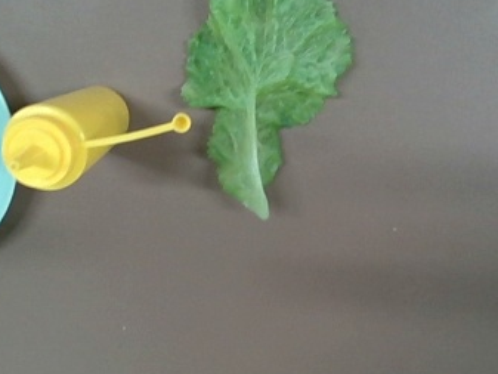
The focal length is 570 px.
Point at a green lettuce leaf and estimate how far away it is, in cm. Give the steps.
Location: (271, 51)
Edges: (190, 49), (312, 117)
Size in pixels = √((312 − 190)² + (117 − 49)²) = 140 px
True size ≈ 10.5 cm
Depth = focal length × true size ÷ size in pixels = 570 × 10.5 ÷ 140 = 42.8 cm
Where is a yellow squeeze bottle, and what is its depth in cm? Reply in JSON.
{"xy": [55, 138], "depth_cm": 30.2}
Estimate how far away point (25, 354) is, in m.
0.514
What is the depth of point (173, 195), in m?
0.462
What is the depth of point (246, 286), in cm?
48.3
